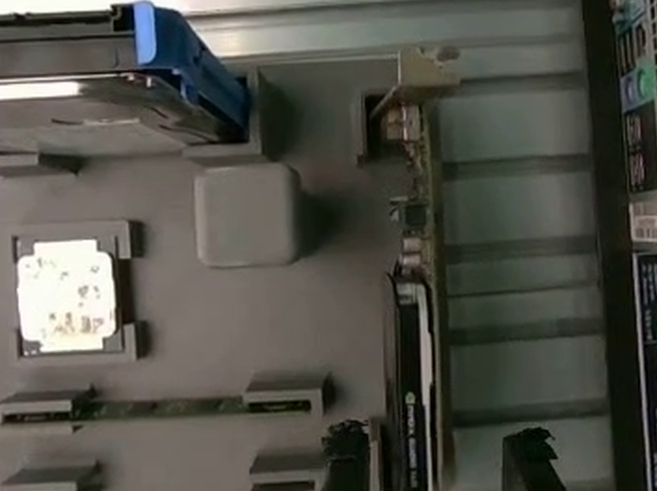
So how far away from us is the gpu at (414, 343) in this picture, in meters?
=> 0.270 m
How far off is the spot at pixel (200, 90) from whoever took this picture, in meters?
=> 0.237 m
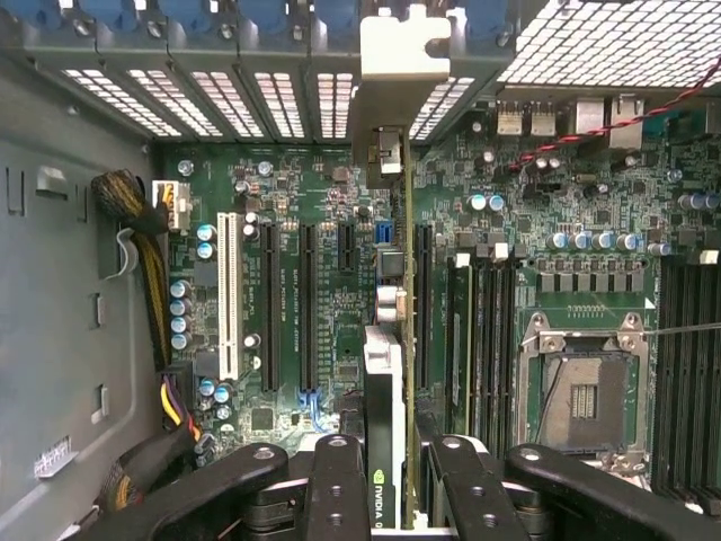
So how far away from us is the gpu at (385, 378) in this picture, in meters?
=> 0.131 m
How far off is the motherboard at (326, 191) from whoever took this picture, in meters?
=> 0.240 m
